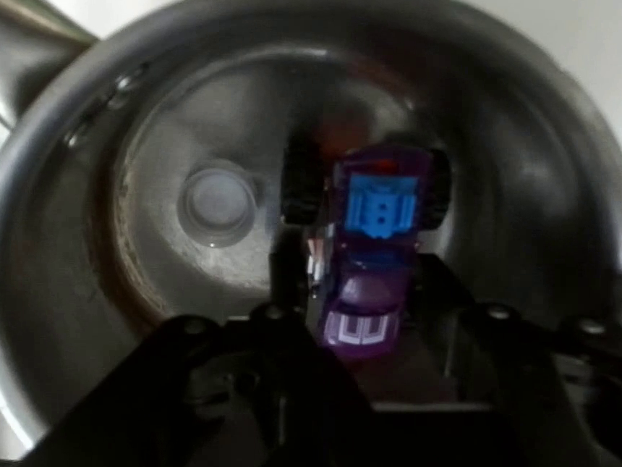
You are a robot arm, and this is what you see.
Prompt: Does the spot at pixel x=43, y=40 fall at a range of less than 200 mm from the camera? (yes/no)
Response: Yes

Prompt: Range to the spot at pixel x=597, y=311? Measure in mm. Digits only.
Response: 128

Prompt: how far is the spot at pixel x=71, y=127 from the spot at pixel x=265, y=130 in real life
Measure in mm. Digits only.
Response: 80

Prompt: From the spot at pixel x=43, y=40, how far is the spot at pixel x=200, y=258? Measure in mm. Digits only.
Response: 110

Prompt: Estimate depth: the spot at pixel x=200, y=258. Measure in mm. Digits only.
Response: 201

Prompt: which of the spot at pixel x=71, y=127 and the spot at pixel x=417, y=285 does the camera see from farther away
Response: spot at pixel x=417, y=285

